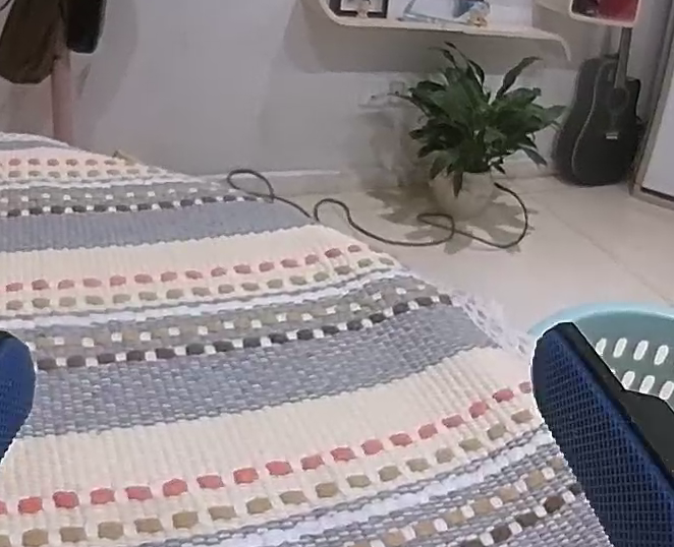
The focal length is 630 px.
Of point (461, 488) and point (309, 339), nearest the camera position is point (461, 488).
In terms of distance to the camera, between point (361, 523) and point (422, 349) the larger belongs to point (422, 349).
In camera coordinates, the striped woven cloth at (82, 302) has a depth of 10.9 inches.
Point (118, 528) lies at roughly 7.4 inches from the camera.
Straight-line distance, the striped woven cloth at (82, 302) to point (405, 337): 6.0 inches.
Point (405, 337) appears at a camera distance of 11.6 inches.
